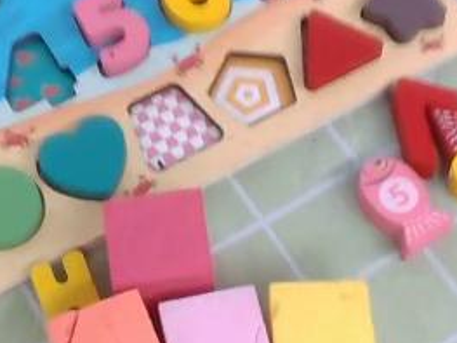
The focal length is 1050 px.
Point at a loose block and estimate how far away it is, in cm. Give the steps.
Location: (322, 340)
Edge pixels: (271, 342), (376, 342)
Size in the image = 376 - 271 = 105 px
Real size: about 3.7 cm
Distance from the camera = focal length * real size / size in the image = 1050 * 3.7 / 105 = 37.0 cm
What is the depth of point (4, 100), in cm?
46.9
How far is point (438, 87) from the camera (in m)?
0.459
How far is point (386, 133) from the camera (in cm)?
45.8
